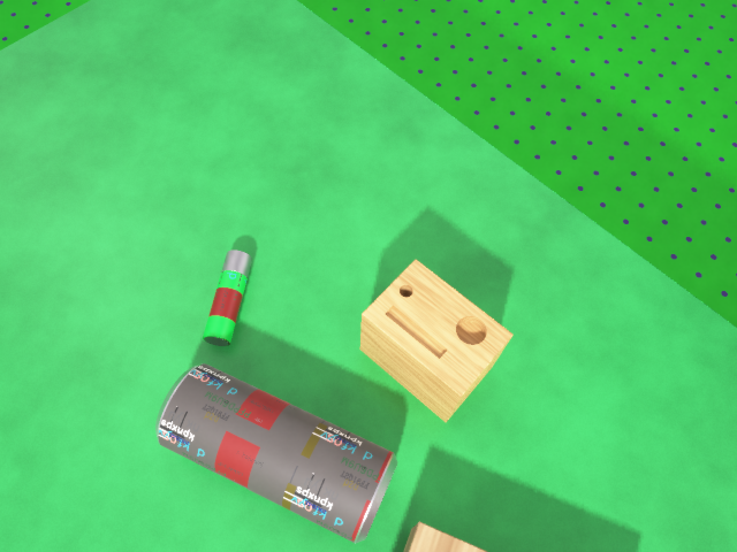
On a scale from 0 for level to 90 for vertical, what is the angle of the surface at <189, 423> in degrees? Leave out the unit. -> 25
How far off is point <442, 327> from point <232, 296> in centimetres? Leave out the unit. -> 14.6
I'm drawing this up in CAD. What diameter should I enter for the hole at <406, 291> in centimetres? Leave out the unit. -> 0.8
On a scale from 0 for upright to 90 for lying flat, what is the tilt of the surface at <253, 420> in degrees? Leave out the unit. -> 79
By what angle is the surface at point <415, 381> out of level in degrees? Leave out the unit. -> 90
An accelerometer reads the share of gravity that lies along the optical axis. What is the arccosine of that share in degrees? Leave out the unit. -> 27
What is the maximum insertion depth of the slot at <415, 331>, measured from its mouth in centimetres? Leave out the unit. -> 0.4
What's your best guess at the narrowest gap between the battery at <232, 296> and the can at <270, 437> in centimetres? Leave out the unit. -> 2.3
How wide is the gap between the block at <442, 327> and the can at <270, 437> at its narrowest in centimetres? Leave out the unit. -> 4.2
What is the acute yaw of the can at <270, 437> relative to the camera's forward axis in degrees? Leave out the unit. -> 68
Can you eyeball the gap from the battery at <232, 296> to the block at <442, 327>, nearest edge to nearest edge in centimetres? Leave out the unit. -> 8.5
